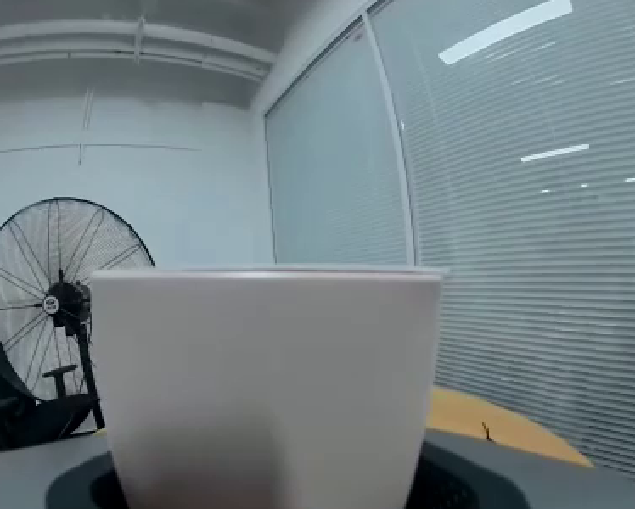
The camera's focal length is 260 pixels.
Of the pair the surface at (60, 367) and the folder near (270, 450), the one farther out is the surface at (60, 367).
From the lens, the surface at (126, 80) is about 161.0 cm away.
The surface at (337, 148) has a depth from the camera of 137.3 cm.
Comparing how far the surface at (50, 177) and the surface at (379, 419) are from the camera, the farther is the surface at (50, 177).
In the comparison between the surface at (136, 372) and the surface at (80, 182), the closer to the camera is the surface at (136, 372).
